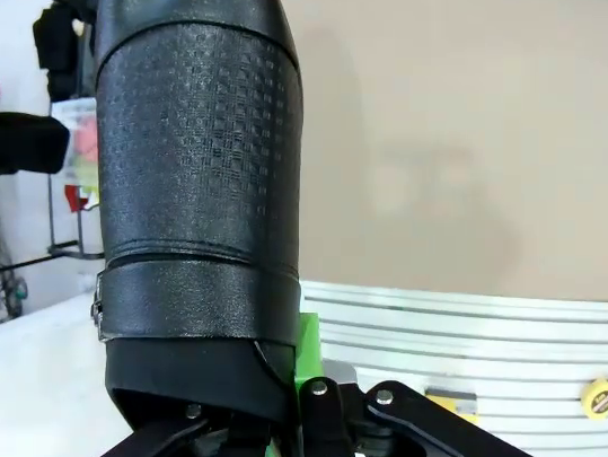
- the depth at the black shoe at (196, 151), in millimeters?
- 105 mm, roughly.
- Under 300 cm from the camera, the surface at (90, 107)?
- Yep
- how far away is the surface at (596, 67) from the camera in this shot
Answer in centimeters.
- Its depth is about 29.0 cm.
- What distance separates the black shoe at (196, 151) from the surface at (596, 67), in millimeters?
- Around 375 mm.
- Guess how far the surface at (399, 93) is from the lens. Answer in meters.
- I'd estimate 0.352 m.
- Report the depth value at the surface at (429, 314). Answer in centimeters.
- Close to 51.7 cm.
